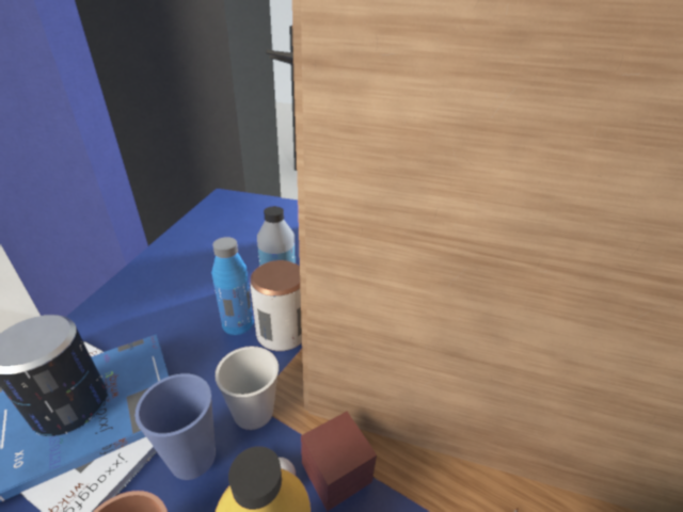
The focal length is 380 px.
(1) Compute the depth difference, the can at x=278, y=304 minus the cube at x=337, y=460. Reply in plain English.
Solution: Around 12.4 cm, I think.
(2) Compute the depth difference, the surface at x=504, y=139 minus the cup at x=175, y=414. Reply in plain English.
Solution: Around -17.0 cm, I think.
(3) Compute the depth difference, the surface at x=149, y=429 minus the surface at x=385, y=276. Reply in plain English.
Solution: Around 5.0 cm, I think.
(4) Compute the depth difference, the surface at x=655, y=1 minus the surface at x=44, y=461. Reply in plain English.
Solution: Around -19.9 cm, I think.
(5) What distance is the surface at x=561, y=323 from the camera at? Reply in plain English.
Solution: About 29.5 cm from the camera.
